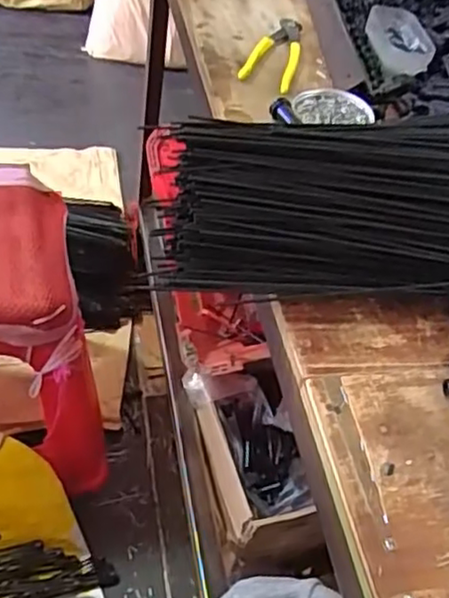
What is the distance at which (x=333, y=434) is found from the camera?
46.9 cm

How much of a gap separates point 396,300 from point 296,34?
439 millimetres

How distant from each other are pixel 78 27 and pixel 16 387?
1.315 m

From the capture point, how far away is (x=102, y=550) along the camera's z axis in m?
1.107

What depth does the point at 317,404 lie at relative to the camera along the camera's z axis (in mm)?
483

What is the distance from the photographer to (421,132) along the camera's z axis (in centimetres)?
55.3

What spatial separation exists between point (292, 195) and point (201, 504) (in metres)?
0.688

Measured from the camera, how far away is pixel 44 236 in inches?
35.79

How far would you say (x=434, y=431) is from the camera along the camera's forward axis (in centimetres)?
48.2

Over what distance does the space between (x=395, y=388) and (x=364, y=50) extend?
19.94 inches

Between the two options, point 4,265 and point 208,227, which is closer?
point 208,227

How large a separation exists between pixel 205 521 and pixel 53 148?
111.2 centimetres

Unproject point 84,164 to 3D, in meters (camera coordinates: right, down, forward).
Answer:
(-0.370, -0.353, 1.754)

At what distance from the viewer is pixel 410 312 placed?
1.827ft

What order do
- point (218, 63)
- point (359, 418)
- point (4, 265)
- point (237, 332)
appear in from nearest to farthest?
point (359, 418)
point (218, 63)
point (4, 265)
point (237, 332)

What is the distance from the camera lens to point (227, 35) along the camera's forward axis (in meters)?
0.835

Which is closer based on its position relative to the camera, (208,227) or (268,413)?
(208,227)

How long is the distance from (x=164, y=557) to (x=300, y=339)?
0.736 meters

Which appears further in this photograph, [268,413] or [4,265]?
[268,413]

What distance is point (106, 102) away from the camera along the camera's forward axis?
1.892m

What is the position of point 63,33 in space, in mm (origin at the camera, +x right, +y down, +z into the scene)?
(-507, -837, 2103)

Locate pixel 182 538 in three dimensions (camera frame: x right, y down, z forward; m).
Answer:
(-0.072, 0.415, 1.135)

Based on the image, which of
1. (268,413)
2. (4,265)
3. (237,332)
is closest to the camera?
(4,265)
